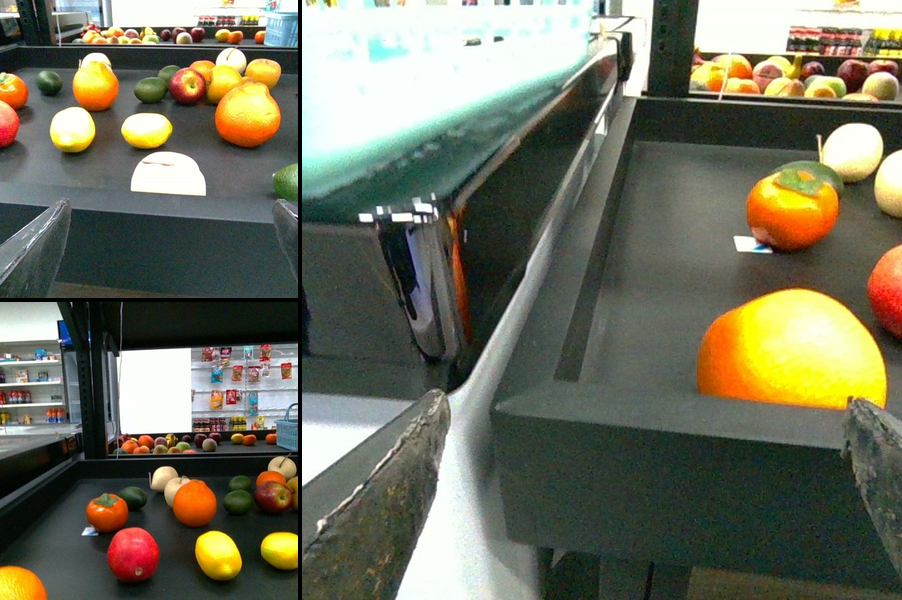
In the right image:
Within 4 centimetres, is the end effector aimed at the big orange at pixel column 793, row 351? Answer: Nope.
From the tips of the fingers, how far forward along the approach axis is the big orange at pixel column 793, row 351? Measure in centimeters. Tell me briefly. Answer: About 10.1 centimetres.
